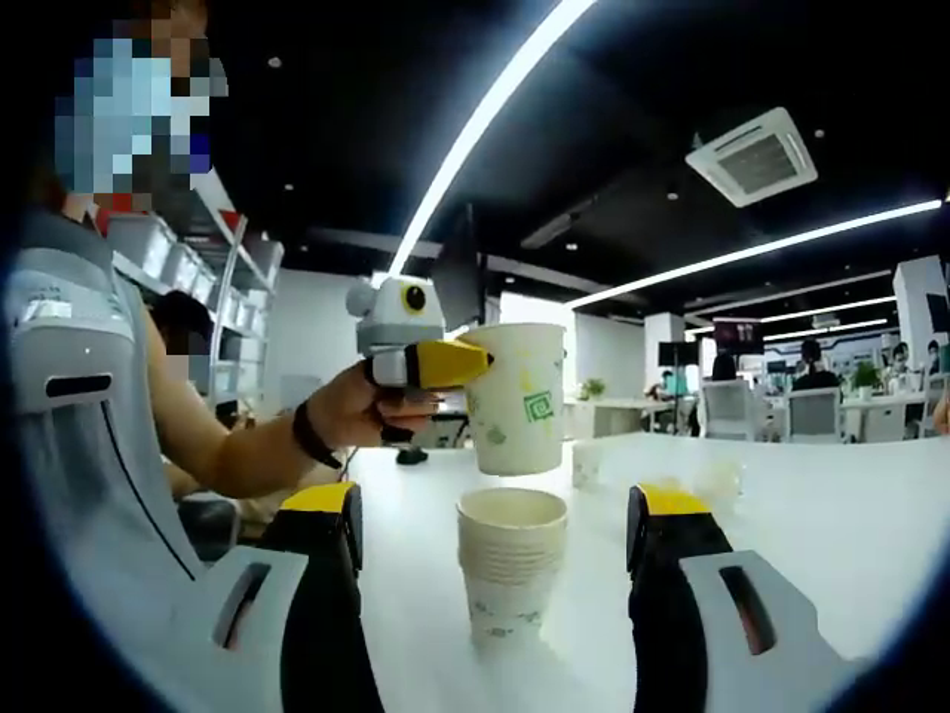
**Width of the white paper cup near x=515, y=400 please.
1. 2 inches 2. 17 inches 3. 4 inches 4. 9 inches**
1

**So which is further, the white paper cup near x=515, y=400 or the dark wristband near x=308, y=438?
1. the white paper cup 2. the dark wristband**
2

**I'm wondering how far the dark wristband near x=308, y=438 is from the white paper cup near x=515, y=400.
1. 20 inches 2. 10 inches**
2

